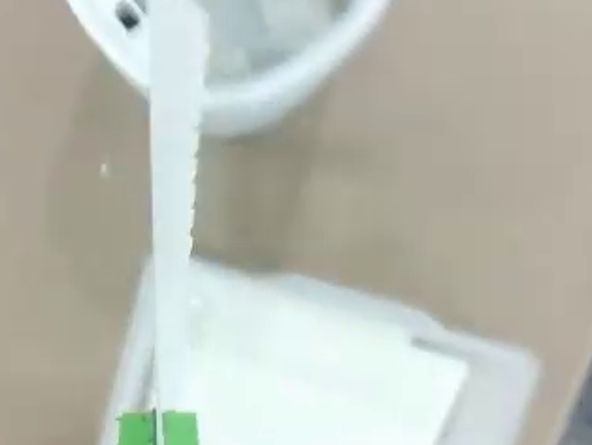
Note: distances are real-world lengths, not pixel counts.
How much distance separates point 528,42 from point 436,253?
0.15 metres

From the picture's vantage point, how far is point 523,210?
42.2cm

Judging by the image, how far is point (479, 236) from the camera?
1.378 ft

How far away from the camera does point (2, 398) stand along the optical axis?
39.7cm

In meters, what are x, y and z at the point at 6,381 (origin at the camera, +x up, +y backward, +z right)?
(-0.098, -0.397, -0.182)

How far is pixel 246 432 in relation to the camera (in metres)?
0.41

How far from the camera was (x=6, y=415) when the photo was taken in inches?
15.64

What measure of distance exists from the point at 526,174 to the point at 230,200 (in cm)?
18.7

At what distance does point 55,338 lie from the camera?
15.70 inches

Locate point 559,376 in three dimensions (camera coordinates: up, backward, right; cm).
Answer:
(-9.8, -42.8, 17.7)

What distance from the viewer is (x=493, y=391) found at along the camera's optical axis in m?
0.41

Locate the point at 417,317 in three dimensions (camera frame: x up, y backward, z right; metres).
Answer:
(-0.056, -0.409, 0.074)

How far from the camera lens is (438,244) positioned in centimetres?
41.8

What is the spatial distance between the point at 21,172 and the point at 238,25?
157 millimetres

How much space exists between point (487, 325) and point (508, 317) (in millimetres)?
15

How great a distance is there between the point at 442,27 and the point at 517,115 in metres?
0.07

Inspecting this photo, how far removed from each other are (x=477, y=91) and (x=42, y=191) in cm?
27.5

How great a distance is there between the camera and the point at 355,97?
412mm
